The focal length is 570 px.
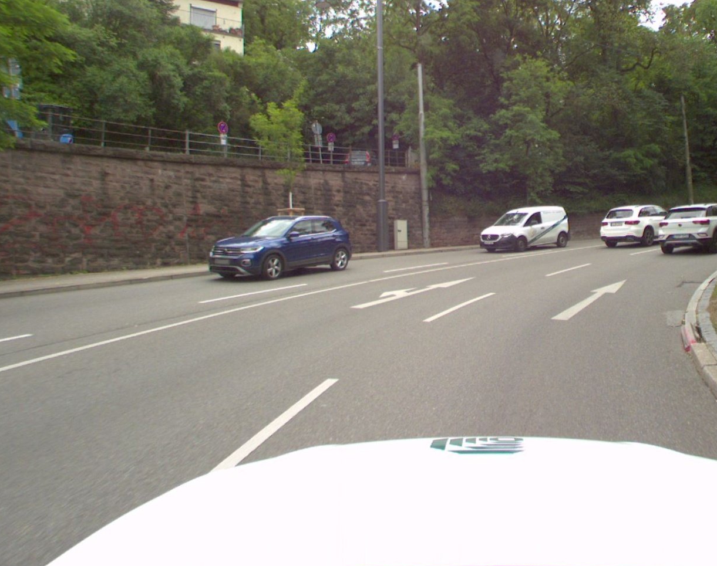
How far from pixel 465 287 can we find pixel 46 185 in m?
12.4

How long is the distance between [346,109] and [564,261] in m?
27.6

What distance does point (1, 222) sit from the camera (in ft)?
54.4

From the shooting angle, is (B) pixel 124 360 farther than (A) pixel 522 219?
No

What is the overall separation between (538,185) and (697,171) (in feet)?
57.5

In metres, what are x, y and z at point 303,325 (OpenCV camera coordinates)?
(-0.71, 0.58, 8.63)

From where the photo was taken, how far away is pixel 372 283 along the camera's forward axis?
1356 cm

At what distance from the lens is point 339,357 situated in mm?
6697

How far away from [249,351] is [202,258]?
575 inches

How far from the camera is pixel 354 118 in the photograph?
4167 cm

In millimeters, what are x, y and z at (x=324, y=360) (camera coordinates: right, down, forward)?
(-309, 820, 6524)

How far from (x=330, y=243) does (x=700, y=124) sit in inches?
1295

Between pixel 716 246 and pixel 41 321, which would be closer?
pixel 41 321

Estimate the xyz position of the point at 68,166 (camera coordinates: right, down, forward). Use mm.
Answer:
(-8096, -3410, 18138)

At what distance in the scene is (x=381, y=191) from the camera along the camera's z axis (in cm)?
2597

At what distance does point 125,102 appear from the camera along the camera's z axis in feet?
89.7

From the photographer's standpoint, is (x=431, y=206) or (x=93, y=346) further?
(x=431, y=206)

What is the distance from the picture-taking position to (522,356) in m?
6.22

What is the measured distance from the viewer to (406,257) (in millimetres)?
21158

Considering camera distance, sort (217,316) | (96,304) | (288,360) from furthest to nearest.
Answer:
(96,304), (217,316), (288,360)

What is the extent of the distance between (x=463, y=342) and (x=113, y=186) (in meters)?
15.3

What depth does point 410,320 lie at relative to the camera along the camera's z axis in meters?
8.66

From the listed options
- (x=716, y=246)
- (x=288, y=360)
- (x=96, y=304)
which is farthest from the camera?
(x=716, y=246)
